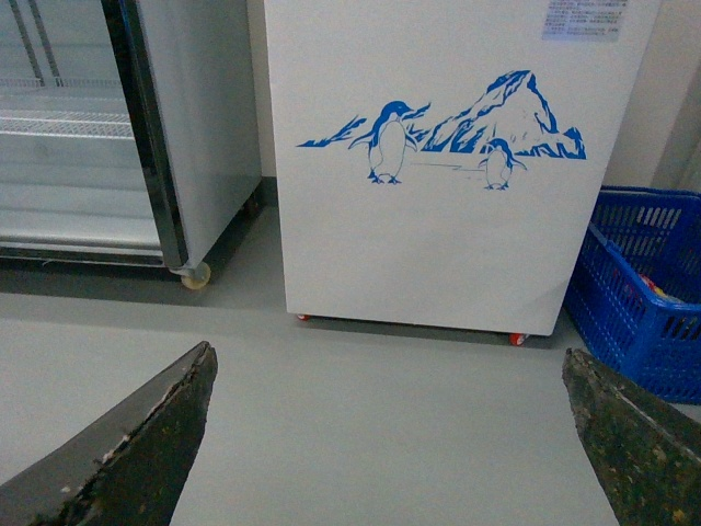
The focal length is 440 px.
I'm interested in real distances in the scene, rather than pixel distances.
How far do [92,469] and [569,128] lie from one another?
68.4 cm

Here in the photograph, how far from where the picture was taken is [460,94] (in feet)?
1.953

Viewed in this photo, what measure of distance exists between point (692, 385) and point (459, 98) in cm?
58.9

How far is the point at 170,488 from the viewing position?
0.268 ft

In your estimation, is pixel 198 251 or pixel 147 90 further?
pixel 198 251

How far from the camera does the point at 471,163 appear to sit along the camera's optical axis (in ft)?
2.140

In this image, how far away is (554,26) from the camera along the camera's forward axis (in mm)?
557

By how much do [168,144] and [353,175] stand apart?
0.316m

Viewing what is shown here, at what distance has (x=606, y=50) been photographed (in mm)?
561

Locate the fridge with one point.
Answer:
(438, 218)

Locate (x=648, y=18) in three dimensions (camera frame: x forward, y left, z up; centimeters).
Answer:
(53.9, -37.1, 31.2)

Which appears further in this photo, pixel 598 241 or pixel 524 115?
pixel 598 241

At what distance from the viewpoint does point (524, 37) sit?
567 mm

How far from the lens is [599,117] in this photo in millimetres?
597

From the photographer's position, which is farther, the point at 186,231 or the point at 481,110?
the point at 186,231

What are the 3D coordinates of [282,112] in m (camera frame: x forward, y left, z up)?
(0.656, 0.103, 0.235)

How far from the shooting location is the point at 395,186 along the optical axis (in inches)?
27.06

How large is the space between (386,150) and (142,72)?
1.271 feet
